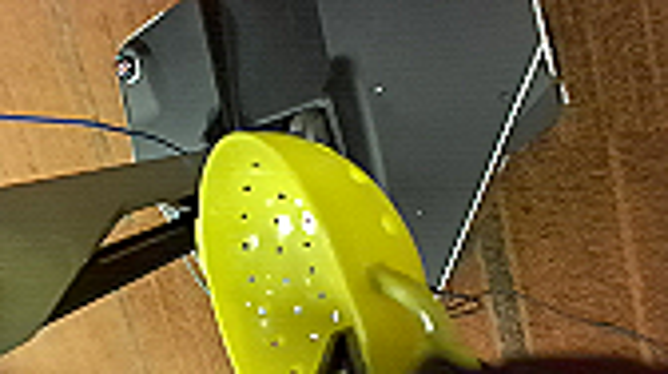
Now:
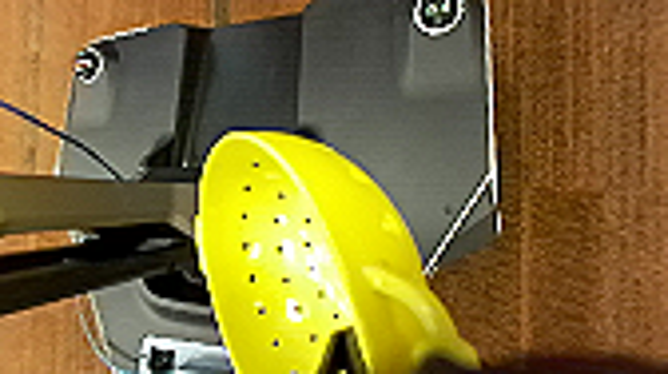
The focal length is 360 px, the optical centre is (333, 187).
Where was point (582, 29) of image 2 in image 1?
out of view
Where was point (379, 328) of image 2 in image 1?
moved
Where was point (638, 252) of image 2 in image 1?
out of view
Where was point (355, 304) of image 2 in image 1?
moved
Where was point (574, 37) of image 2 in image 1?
out of view
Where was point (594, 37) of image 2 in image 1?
out of view
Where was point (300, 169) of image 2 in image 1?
moved
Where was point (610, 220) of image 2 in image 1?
out of view
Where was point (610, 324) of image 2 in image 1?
out of view
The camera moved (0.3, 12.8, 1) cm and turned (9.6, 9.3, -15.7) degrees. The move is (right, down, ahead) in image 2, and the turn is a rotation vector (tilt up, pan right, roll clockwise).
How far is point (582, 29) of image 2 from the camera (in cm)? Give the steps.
Match in image 1: out of view, so can't triangulate
Estimated depth ≈ 60.9 cm
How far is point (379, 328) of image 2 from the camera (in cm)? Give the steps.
Match in image 1: it moved, so can't triangulate
Estimated depth ≈ 11.2 cm
